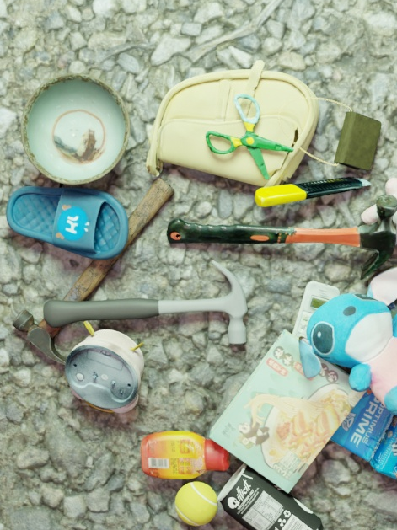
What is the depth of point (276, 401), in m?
1.11
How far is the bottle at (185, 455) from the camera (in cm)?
118.6
